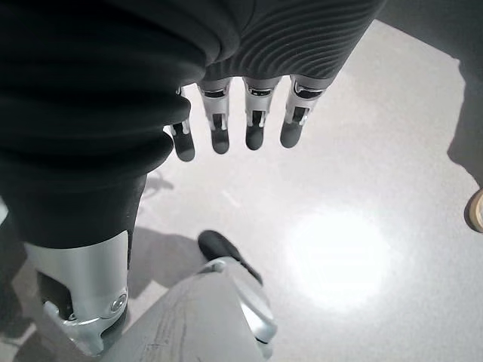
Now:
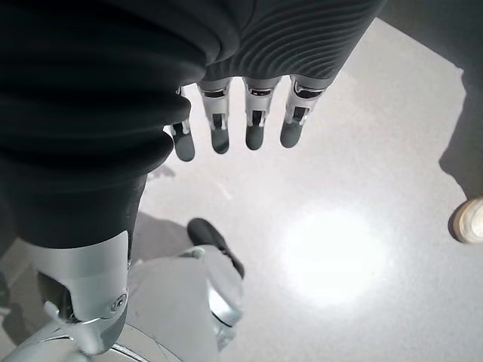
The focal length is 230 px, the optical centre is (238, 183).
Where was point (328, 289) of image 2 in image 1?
[350, 293]
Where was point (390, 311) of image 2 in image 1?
[416, 310]
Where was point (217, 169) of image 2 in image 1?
[224, 178]
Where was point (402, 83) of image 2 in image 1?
[401, 77]
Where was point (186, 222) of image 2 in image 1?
[196, 235]
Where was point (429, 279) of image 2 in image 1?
[451, 273]
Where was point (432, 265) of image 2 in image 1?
[453, 259]
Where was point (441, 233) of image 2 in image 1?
[459, 224]
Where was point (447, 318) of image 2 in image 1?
[474, 312]
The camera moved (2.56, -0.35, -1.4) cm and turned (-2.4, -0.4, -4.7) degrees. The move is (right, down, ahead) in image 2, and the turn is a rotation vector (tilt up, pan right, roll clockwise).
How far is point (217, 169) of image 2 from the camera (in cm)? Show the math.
Same point in image 1: (224, 178)
Lens distortion: small
Without the rotation = (224, 178) rotated by (2.4, 0.4, 4.7) degrees = (226, 167)
Disparity in x = 226 - 217 = 9 px, too small to triangulate
Estimated depth ~ 64.0 cm
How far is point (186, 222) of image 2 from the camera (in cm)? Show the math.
Same point in image 1: (196, 235)
Lens distortion: small
Without the rotation = (196, 235) rotated by (2.4, 0.4, 4.7) degrees = (194, 221)
Disparity in x = 194 - 186 = 8 px, too small to triangulate
Estimated depth ~ 63.3 cm
